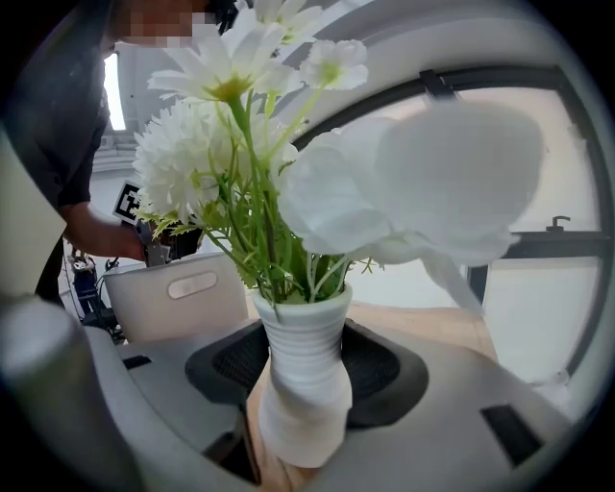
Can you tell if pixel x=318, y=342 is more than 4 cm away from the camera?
yes
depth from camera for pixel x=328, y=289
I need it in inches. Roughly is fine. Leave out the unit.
3
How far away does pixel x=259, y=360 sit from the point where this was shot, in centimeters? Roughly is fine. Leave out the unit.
8
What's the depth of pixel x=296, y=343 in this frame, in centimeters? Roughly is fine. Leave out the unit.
7
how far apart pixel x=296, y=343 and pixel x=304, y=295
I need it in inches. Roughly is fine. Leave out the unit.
1
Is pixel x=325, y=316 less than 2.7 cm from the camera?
no
